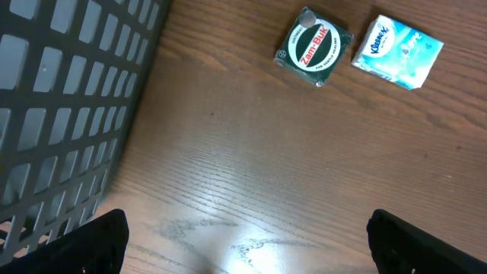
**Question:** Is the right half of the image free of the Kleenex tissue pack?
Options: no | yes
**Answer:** no

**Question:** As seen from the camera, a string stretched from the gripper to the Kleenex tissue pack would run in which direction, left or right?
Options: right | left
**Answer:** right

